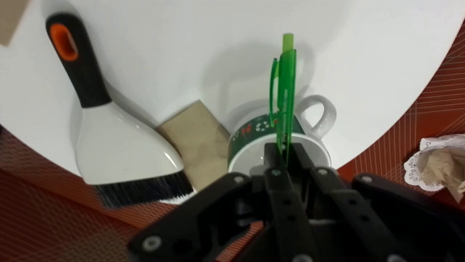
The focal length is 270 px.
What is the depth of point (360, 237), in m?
0.078
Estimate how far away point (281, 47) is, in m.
0.316
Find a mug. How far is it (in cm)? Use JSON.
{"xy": [254, 134], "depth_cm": 28.2}
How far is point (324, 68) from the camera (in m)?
0.334
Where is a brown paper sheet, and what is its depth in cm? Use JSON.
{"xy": [194, 132], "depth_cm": 37.3}
